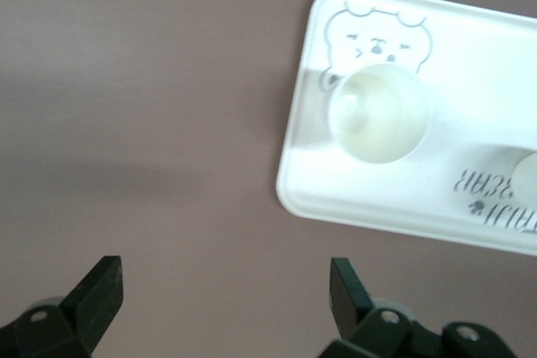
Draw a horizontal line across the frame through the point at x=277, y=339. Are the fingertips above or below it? In the frame, the fingertips are above the point at x=277, y=339.
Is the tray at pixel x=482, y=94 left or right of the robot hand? Confirmed: right.
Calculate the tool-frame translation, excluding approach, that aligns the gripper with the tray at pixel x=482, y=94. Move the gripper 236 mm to the right and 93 mm up.
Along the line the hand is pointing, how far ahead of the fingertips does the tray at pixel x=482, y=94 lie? Roughly 183 mm ahead of the tips.
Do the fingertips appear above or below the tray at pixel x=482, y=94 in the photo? The fingertips appear below the tray at pixel x=482, y=94 in the photo.
